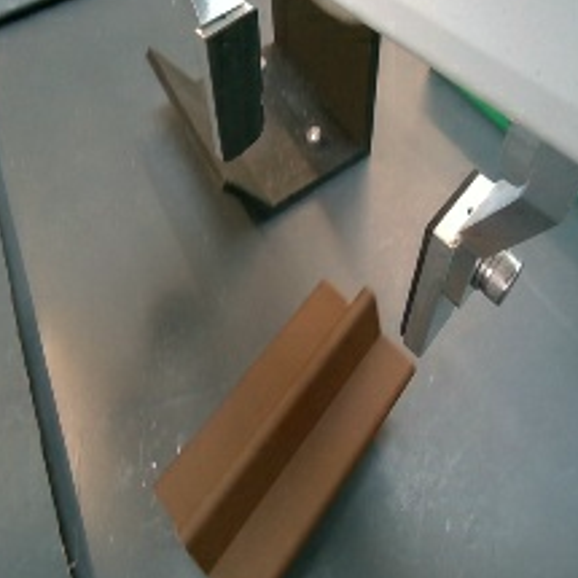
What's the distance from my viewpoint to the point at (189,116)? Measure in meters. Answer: Roughly 0.252 meters.
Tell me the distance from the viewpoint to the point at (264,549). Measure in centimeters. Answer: Its depth is about 14.7 centimeters.
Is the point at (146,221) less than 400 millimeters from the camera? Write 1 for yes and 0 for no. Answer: 1
